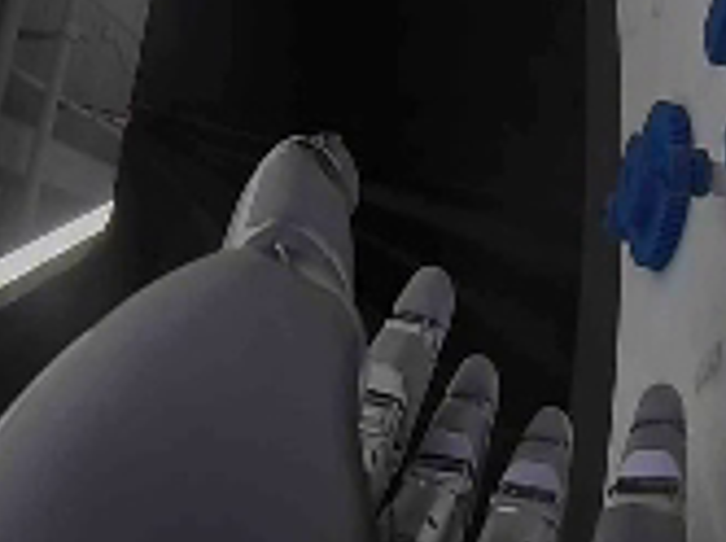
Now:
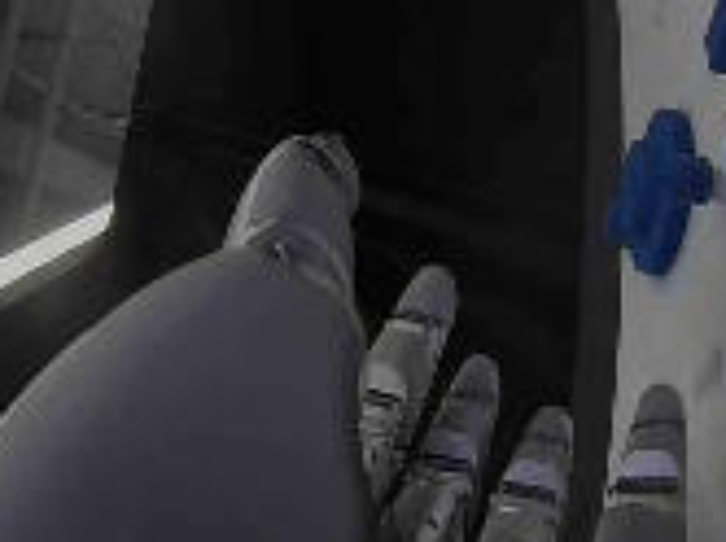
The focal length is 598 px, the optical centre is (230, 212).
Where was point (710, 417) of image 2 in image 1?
[709, 414]
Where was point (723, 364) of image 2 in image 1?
[723, 360]
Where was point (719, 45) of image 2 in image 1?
[717, 37]
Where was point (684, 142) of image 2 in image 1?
[682, 134]
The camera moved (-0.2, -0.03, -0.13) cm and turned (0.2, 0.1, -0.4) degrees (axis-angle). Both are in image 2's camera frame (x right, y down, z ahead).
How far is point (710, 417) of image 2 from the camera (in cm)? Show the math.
Same point in image 1: (709, 414)
Lens distortion: too large to triangulate
Estimated depth ≈ 15.0 cm
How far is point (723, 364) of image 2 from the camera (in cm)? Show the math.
Same point in image 1: (723, 360)
Lens distortion: too large to triangulate
Estimated depth ≈ 14.7 cm
